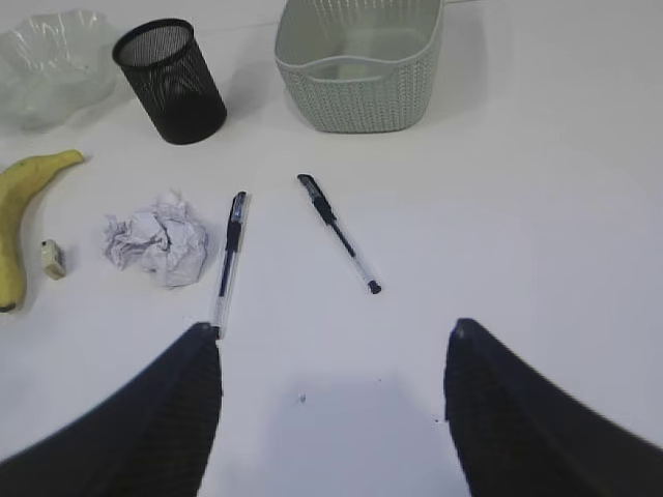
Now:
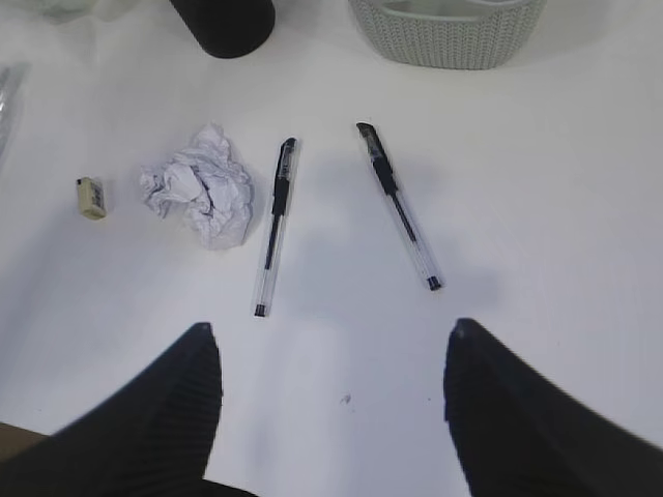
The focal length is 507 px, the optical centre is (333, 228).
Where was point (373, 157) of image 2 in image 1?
[313, 198]
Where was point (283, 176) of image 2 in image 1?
[235, 220]
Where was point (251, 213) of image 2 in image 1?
[205, 253]
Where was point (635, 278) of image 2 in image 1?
[541, 260]
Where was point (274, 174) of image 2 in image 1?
[226, 220]
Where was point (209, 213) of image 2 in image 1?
[167, 249]
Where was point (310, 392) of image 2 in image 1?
[265, 399]
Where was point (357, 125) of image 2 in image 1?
[298, 177]
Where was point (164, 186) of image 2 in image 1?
[125, 231]
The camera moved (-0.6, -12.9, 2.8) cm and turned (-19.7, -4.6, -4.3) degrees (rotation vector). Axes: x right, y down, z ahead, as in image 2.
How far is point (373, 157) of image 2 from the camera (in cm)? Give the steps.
Same point in image 1: (313, 198)
Lens distortion: small
With the camera's turn undone = (313, 198) rotated by (19.7, 4.6, 4.3) degrees = (364, 12)
Disparity in y = 12 - 157 = -145 px
Pixels from centre = 12 - 228 = -216 px
Depth = (focal length × move down - pixels from centre × move ahead) / disparity = (507 × (-12.9) - (-216) × 2.8) / (-145) = (-6540.3 - (-604.8)) / (-145) = -5935.5 / (-145) = 40.9 cm
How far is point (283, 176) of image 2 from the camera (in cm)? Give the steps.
Same point in image 1: (235, 220)
Lens distortion: small
With the camera's turn undone = (235, 220) rotated by (19.7, 4.6, 4.3) degrees = (279, 32)
Disparity in y = 32 - 176 = -144 px
Pixels from centre = 32 - 228 = -196 px
Depth = (focal length × move down - pixels from centre × move ahead) / disparity = (507 × (-12.9) - (-196) × 2.8) / (-144) = (-6540.3 - (-548.8)) / (-144) = -5991.5 / (-144) = 41.6 cm
